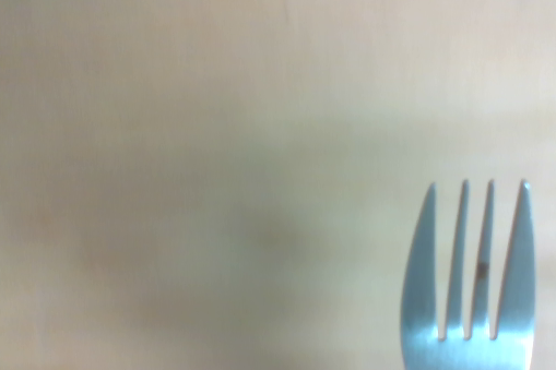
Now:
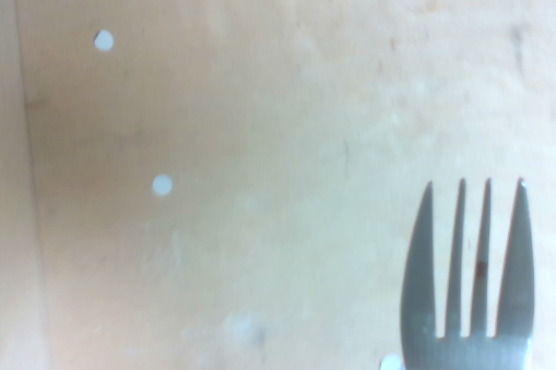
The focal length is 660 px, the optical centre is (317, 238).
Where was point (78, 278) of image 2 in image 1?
out of view
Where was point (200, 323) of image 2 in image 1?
out of view
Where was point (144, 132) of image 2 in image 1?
out of view
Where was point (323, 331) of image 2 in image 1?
out of view
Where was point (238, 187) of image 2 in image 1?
out of view
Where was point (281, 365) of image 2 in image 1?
out of view
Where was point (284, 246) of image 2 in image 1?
out of view
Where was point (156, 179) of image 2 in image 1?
out of view
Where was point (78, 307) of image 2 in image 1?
out of view
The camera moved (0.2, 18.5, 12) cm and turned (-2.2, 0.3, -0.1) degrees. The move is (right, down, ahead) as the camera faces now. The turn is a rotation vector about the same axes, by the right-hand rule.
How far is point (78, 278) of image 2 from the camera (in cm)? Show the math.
Match in image 1: out of view, so can't triangulate
Estimated depth: about 25.9 cm
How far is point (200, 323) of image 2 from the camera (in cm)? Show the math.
Match in image 1: out of view, so can't triangulate
Estimated depth: about 25.8 cm
